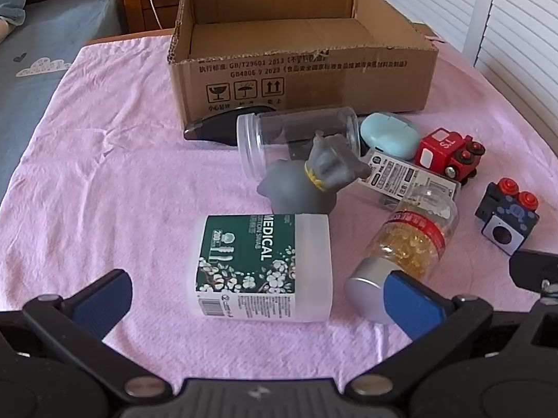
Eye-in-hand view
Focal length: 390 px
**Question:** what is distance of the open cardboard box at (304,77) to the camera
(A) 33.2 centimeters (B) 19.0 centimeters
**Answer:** A

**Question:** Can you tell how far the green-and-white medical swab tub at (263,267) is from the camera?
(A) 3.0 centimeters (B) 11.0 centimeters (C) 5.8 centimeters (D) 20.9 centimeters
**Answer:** D

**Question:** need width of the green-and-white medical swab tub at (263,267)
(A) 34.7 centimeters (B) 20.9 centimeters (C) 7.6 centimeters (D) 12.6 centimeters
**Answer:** C

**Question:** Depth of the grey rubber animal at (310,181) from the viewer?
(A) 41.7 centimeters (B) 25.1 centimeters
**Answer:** B

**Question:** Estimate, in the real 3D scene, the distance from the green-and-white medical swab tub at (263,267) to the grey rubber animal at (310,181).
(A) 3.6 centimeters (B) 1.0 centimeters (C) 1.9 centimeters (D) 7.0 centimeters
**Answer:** D

